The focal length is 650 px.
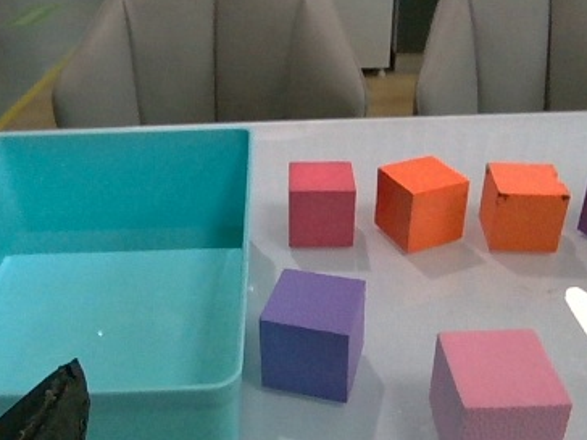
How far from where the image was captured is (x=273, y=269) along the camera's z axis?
0.565 metres

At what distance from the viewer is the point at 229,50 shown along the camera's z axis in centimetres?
104.2

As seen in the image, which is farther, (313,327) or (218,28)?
(218,28)

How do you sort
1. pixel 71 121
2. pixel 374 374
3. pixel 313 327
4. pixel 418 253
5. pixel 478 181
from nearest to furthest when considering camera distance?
pixel 313 327, pixel 374 374, pixel 418 253, pixel 478 181, pixel 71 121

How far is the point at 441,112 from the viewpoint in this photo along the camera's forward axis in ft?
3.174

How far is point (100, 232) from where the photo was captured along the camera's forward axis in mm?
608

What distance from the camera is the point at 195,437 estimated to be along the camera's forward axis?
0.320 m

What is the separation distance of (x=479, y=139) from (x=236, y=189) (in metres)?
0.362

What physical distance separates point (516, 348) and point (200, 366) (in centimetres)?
21.4

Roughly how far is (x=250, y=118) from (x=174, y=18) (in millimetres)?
200

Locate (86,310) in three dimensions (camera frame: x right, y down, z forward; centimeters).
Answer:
(-16.7, 7.3, 51.5)

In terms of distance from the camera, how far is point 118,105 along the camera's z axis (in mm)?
1015

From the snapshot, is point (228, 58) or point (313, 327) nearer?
point (313, 327)

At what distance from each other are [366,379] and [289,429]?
0.070m

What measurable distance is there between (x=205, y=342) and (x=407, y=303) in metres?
0.165

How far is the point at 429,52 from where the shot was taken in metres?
0.988

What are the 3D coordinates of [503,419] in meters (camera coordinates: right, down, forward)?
(0.113, 0.107, 0.347)

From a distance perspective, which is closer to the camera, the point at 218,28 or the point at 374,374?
the point at 374,374

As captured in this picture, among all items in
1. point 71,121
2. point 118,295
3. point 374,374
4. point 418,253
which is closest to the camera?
point 374,374

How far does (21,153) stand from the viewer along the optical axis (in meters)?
0.571

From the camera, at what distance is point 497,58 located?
3.382 feet

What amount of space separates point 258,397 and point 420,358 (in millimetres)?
121

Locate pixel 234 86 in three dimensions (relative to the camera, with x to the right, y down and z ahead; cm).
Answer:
(-9.7, -21.9, 105.3)
